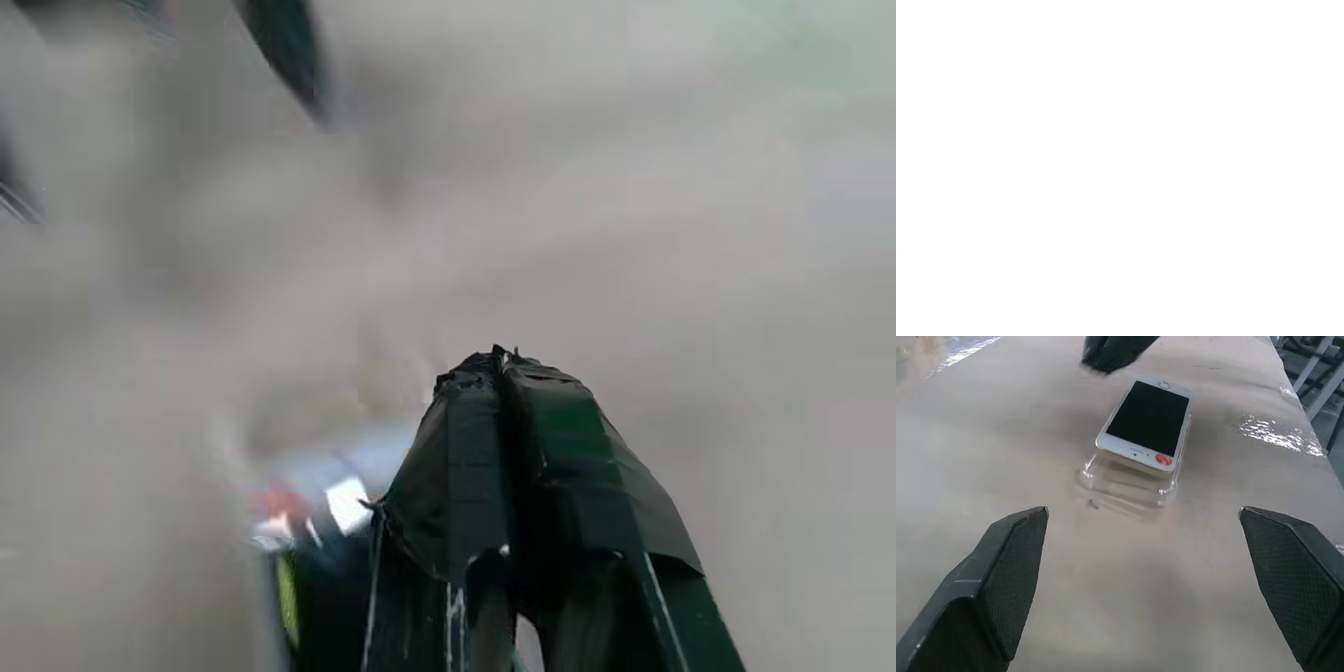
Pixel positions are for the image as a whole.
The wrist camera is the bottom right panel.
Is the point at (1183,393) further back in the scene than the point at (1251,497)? yes
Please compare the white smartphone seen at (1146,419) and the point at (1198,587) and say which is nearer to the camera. the point at (1198,587)
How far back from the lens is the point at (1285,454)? 23.3 cm
